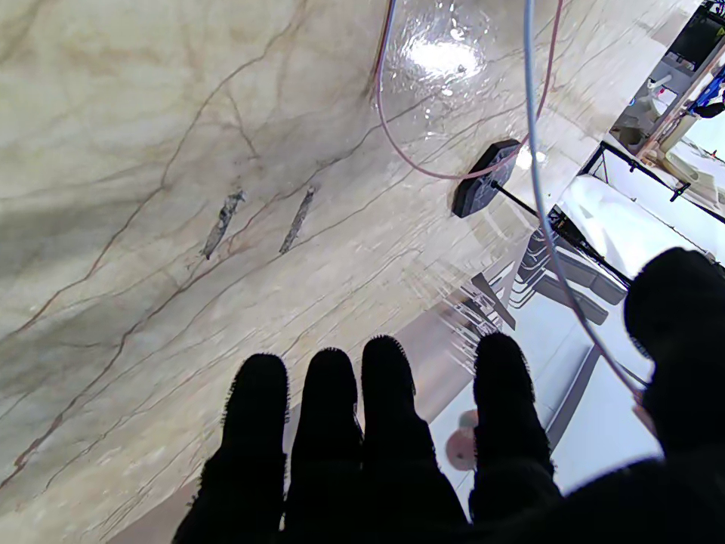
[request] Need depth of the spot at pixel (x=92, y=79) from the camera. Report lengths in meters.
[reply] 0.133m
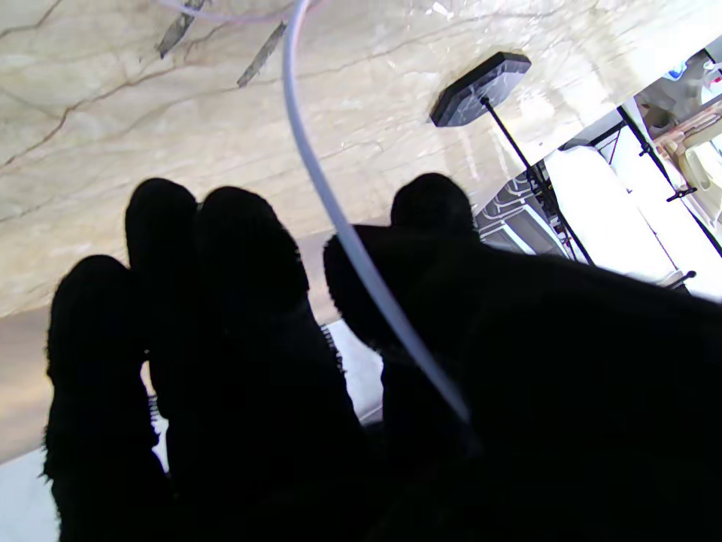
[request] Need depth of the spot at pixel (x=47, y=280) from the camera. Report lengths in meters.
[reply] 0.342m
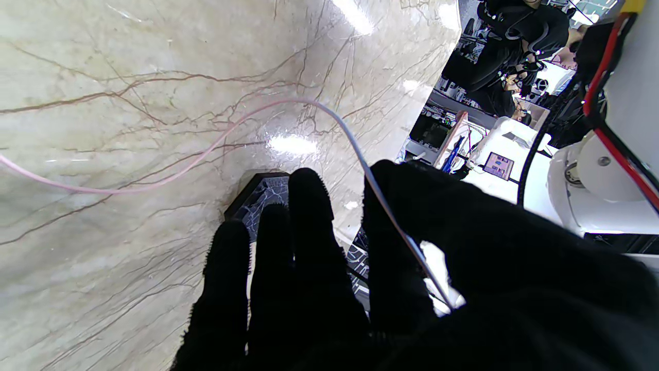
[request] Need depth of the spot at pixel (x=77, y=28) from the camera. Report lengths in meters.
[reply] 0.125m
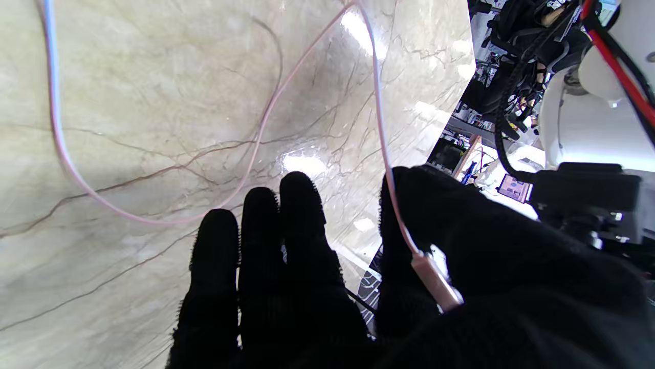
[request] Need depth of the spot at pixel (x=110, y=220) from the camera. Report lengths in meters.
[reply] 0.156m
